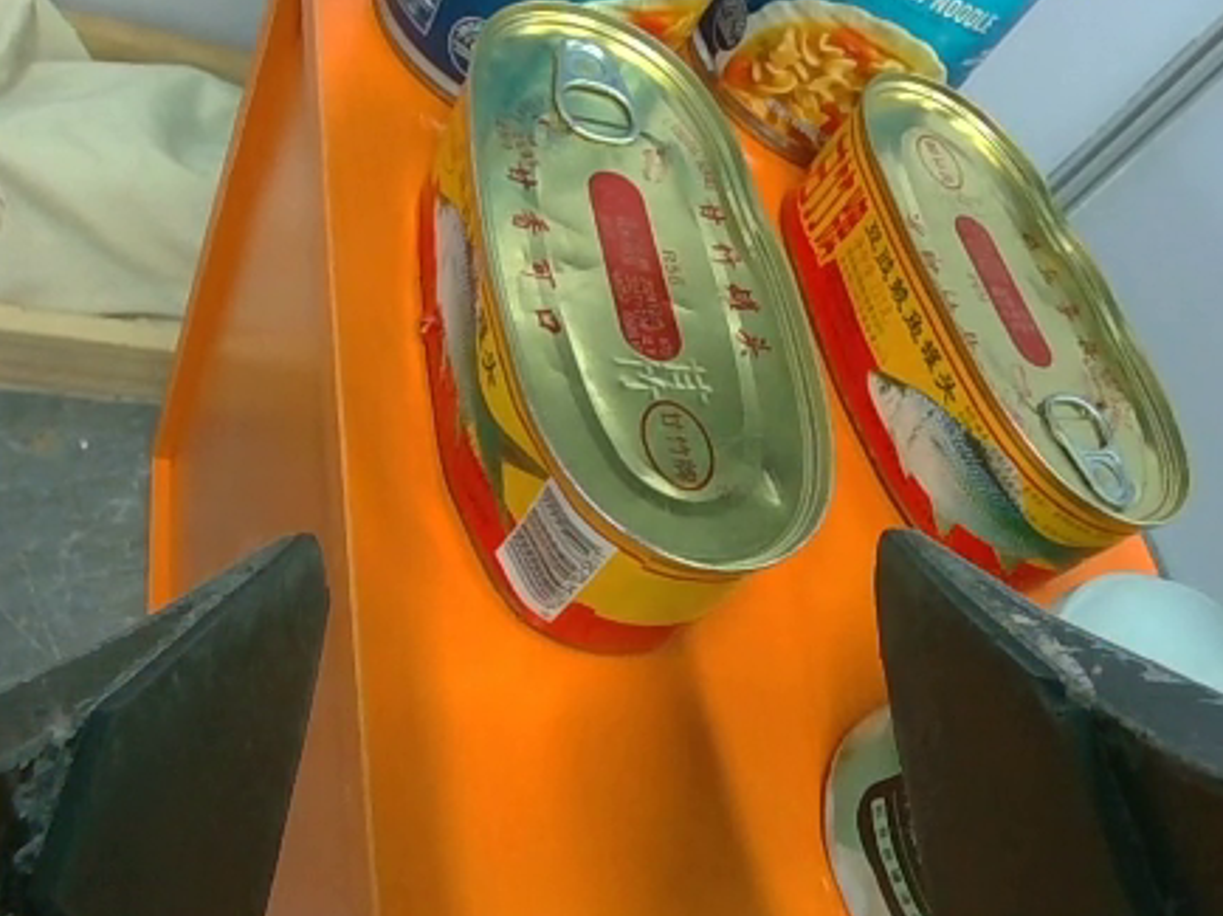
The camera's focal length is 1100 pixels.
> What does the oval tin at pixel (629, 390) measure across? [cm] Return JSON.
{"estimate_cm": 8.0}
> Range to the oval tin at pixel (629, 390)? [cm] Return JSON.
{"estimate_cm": 20.6}
